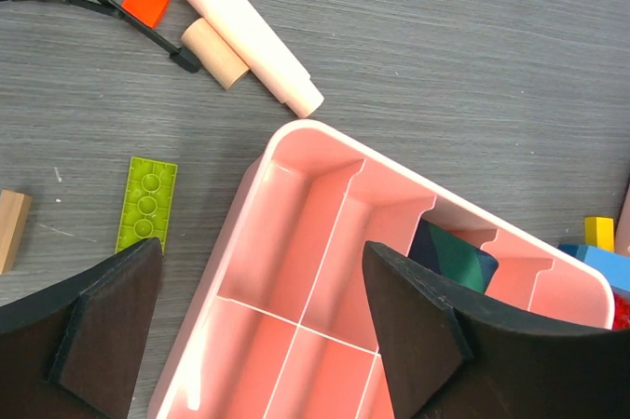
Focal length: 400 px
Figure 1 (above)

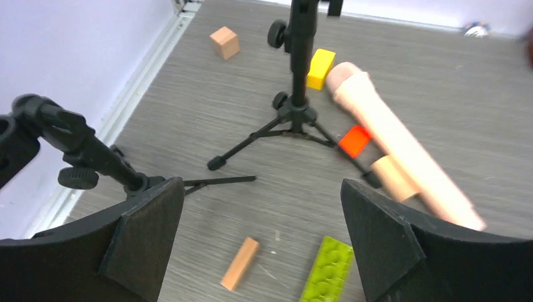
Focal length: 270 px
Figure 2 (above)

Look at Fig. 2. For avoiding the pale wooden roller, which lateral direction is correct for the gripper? Left
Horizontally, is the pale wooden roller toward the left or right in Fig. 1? Left
